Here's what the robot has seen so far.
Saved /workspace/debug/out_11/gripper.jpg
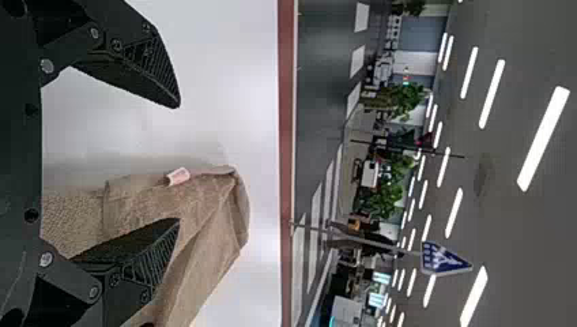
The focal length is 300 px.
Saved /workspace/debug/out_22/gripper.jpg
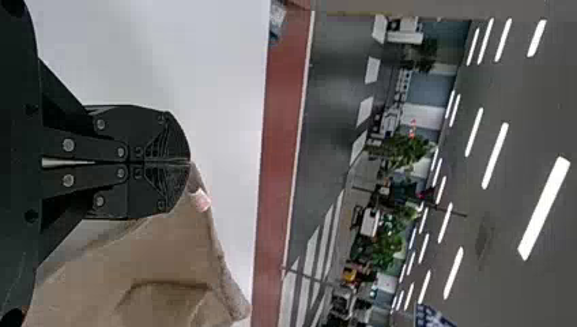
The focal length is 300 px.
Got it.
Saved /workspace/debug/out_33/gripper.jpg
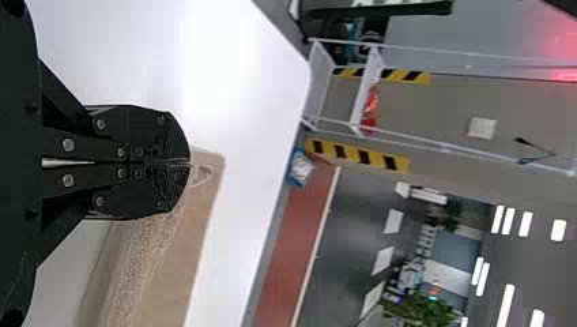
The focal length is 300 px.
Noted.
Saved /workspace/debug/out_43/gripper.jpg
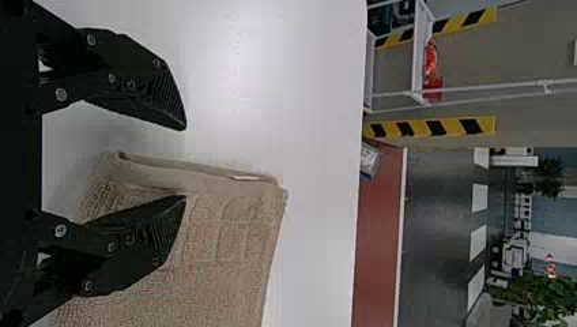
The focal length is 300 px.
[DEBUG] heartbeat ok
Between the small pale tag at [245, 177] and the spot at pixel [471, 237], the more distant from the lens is the spot at pixel [471, 237].
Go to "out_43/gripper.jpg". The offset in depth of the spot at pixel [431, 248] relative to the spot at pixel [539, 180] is -7.34m.
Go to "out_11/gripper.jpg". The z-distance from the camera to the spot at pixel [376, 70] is 8.78m.
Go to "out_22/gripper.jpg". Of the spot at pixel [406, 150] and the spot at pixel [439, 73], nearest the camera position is the spot at pixel [406, 150].
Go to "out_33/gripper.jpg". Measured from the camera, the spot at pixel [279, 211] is 2.27m away.
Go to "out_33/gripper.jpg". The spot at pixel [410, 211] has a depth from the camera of 9.02m.
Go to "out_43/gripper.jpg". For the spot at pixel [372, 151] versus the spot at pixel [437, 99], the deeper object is the spot at pixel [372, 151].
